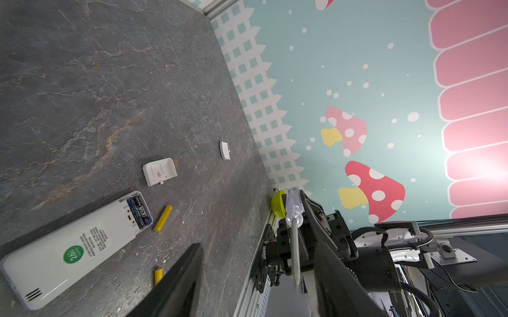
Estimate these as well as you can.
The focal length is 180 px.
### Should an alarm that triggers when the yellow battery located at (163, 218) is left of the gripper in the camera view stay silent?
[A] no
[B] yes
[A] no

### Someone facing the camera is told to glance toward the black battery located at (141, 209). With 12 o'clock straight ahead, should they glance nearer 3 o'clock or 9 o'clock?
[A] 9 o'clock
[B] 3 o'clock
[B] 3 o'clock

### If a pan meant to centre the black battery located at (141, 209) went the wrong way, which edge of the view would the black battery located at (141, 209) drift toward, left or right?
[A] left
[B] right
[A] left

